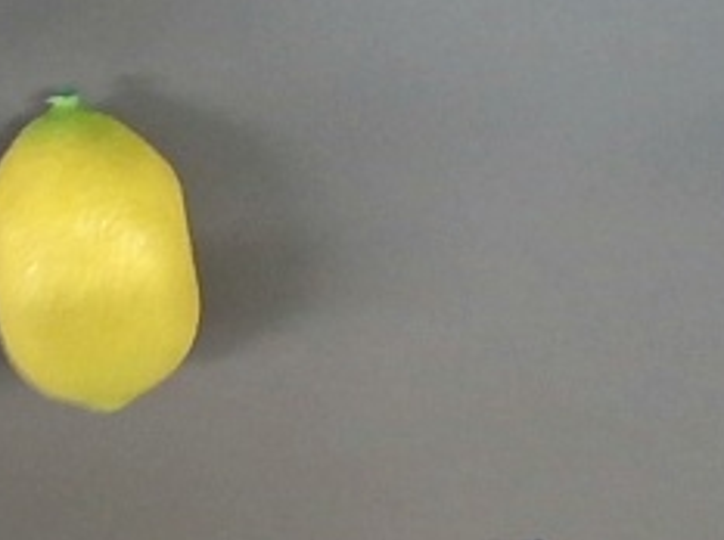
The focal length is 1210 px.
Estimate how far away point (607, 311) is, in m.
0.393
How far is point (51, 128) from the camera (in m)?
0.354
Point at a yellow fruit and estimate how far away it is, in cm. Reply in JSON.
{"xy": [91, 268], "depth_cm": 33.1}
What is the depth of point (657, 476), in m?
0.406
